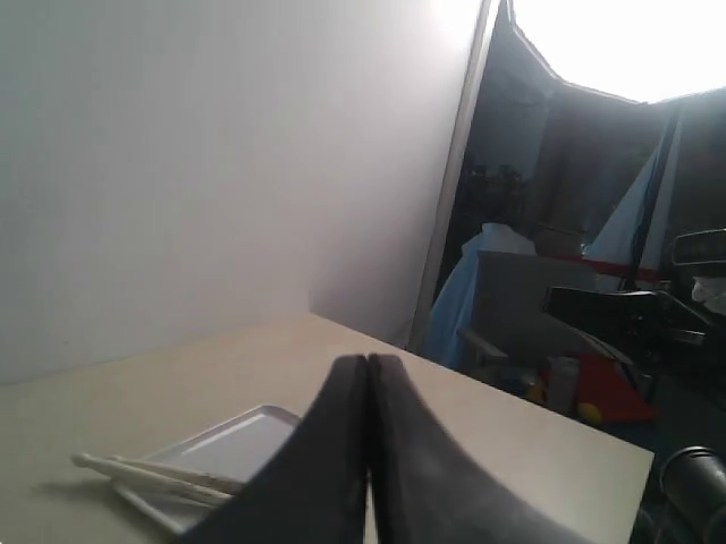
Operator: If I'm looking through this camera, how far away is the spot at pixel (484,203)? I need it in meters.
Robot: ~3.097 meters
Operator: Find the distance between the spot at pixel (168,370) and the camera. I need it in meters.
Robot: ~0.843 meters
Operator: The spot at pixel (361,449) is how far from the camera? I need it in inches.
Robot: ~3.3 inches
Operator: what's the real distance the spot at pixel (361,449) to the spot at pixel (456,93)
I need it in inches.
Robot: ~59.8 inches
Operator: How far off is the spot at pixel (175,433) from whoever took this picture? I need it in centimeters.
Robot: ~68.4 centimeters
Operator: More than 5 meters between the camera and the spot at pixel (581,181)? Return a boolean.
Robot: false
